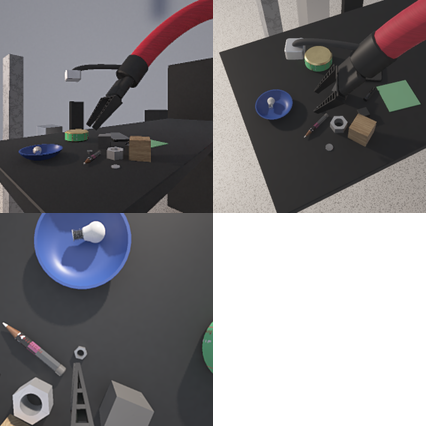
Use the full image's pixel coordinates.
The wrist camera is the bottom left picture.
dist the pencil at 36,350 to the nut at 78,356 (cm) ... 5
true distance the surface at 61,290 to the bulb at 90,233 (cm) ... 7
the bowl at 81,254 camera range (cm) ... 19
